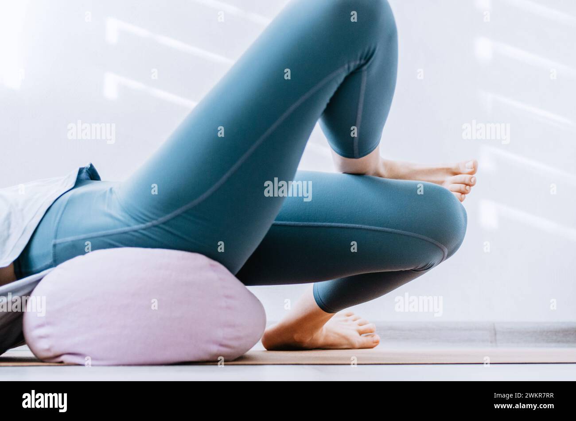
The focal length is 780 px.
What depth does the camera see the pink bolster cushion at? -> The depth is 1.40 meters.
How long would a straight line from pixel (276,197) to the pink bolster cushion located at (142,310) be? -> approx 0.31 meters
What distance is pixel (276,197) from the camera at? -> Roughly 1.42 meters from the viewpoint.
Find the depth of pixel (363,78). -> 1.45 meters.
